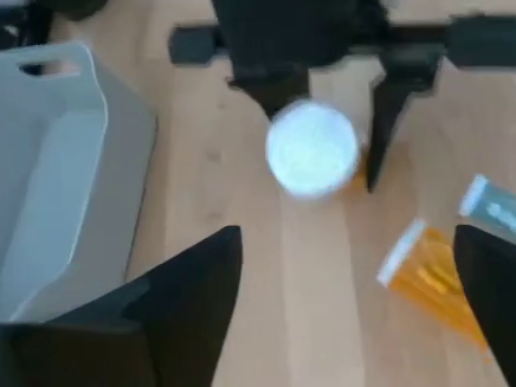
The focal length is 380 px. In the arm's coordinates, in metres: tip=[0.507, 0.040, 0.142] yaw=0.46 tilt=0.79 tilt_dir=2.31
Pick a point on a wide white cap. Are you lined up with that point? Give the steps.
Wide white cap: at (310, 142)
Going straight down, the gripper lands at: (390, 289)
Error right in the picture: about -0.027 m
Error up in the picture: about 0.061 m
Picture right, in the arm's axes = (cos(yaw), sin(yaw)) = (cos(0.46), sin(0.46)) = (0.896, 0.444)
Picture up, in the arm's axes = (-sin(yaw), cos(yaw)) = (-0.444, 0.896)
Move = error right * picture right + error up * picture up = -0.027 * (0.896, 0.444) + 0.061 * (-0.444, 0.896) = (-0.051, 0.043) m
Target = tip + move = (0.507, 0.040) + (-0.051, 0.043) = (0.456, 0.083) m
Length of the move = sqrt((-0.051)^2 + 0.043^2) = 0.067 m
Lined up (within 0.02 m)? 0.067 >= 0.02, so no
